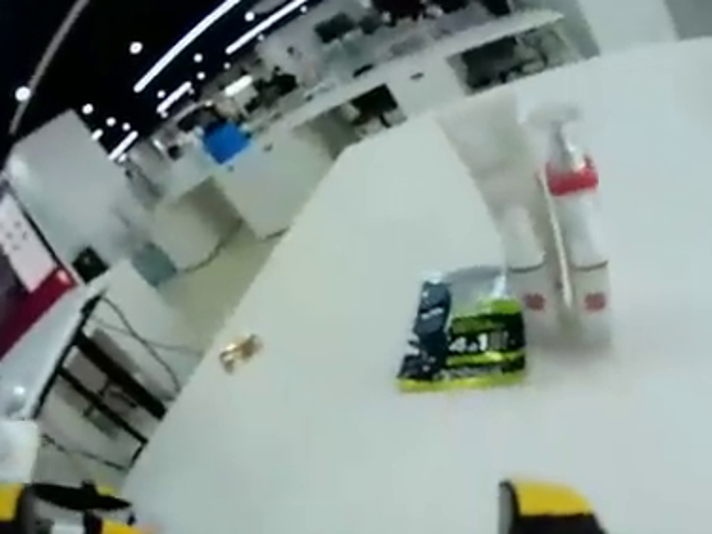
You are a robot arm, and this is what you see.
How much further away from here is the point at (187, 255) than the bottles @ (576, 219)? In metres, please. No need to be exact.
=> 3.3
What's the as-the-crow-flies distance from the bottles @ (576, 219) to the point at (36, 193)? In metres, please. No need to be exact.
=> 4.7
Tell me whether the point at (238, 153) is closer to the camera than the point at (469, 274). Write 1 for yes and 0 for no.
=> 0
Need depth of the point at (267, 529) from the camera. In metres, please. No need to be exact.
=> 0.3
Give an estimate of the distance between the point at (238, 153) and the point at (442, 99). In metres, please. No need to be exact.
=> 1.6
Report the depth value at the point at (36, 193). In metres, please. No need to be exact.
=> 3.2
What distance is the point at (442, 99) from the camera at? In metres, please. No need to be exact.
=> 2.2
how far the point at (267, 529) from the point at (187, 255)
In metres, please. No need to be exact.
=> 3.6
